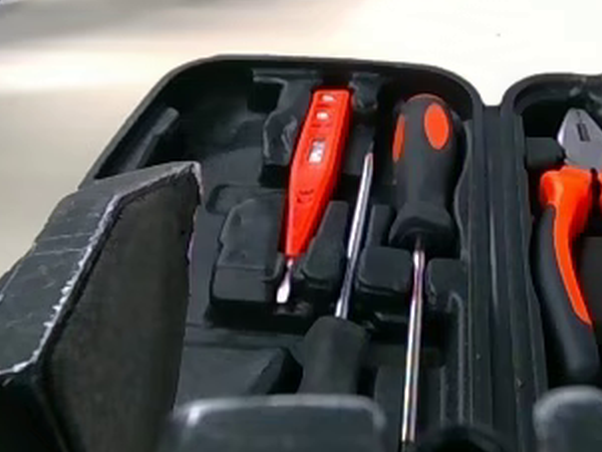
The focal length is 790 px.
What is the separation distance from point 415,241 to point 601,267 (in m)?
0.064

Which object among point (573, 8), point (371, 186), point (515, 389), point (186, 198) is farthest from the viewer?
point (573, 8)

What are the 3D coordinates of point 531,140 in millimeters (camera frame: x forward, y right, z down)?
(311, 93, -35)

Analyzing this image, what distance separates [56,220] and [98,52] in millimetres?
374

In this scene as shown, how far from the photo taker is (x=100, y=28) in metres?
0.447

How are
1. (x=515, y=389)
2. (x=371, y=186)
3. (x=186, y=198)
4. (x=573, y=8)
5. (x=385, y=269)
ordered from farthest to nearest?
1. (x=573, y=8)
2. (x=371, y=186)
3. (x=385, y=269)
4. (x=515, y=389)
5. (x=186, y=198)

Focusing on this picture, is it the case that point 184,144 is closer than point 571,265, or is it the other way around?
point 571,265

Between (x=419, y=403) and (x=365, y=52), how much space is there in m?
0.245

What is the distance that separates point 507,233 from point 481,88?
163 millimetres

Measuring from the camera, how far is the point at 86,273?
6.8cm

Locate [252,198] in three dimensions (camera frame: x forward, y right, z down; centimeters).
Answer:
(29.8, -1.8, -1.1)

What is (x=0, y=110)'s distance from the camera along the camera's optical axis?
39.1 cm

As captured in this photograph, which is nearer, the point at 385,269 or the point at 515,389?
the point at 515,389

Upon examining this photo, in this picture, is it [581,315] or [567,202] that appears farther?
[567,202]

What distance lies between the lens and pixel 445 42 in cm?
44.0

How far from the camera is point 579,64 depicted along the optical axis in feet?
1.392

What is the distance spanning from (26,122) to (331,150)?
0.158 m

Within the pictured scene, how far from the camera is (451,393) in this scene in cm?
23.4

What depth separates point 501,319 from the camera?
0.241 m

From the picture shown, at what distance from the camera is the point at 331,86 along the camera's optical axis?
356 mm

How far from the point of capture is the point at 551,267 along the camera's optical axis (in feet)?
0.822

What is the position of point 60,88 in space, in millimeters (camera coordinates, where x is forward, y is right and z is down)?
(405, -118, -69)

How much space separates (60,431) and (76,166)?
31.0 cm
